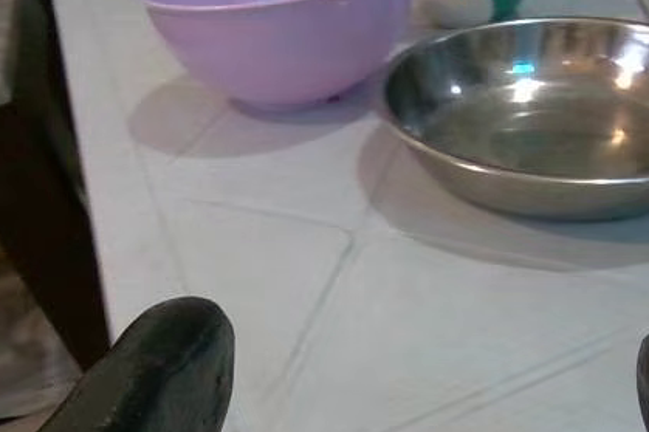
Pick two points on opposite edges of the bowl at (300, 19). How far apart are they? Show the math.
Physical size ≈ 12.1 cm
Edge pixels: (161, 35), (409, 8)
Size in pixels = √((409 - 161)² + (35 - 8)²) = 249 px
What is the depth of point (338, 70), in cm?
30.7
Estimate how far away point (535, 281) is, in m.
0.220
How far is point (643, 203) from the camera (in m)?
0.226
